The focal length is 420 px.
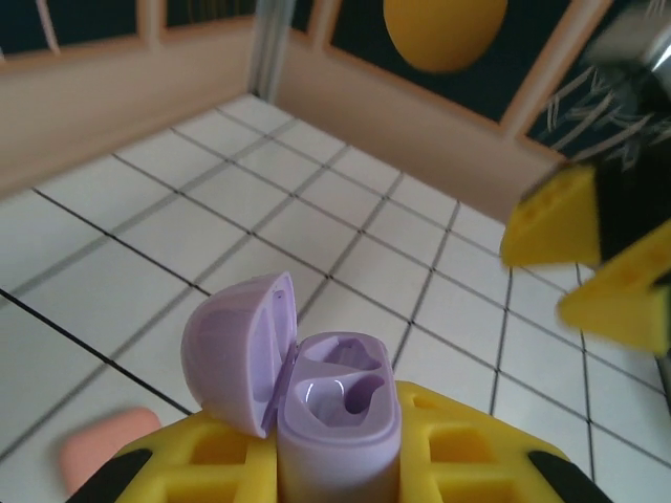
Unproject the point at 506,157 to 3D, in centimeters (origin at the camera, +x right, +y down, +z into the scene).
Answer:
(27.8, -15.4, 66.2)

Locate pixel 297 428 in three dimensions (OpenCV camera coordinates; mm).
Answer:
(-5, 26, 63)

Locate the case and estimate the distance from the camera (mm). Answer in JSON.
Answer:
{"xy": [337, 414], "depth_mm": 74}

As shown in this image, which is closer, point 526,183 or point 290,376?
point 290,376

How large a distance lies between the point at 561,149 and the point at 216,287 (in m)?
0.547

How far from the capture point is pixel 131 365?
0.319 m

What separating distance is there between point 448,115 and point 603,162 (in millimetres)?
490

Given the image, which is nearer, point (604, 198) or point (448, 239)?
point (604, 198)

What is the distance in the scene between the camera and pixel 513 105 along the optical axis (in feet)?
2.038

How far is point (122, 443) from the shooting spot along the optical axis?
261 mm

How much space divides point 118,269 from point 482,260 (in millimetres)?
437

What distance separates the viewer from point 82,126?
0.472 m

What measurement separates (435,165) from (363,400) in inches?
26.84

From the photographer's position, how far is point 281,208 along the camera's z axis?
0.513 meters

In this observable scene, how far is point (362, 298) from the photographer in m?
0.443

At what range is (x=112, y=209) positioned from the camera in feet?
1.408

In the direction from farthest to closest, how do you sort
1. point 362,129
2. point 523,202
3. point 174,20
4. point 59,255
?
1. point 362,129
2. point 174,20
3. point 59,255
4. point 523,202

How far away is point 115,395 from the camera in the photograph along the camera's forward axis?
300mm
